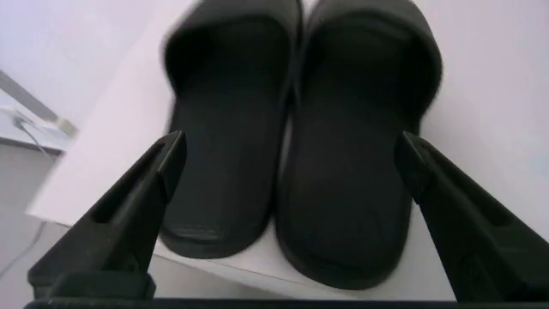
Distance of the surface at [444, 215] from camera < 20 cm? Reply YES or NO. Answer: YES
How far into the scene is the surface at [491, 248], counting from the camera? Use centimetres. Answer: 6.9 cm
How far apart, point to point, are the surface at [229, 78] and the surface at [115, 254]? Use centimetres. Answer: 15.3 cm
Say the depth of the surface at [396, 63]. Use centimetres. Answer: 18.0 cm
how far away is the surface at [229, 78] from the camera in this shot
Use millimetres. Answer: 200 mm
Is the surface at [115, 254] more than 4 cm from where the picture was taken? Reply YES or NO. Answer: YES
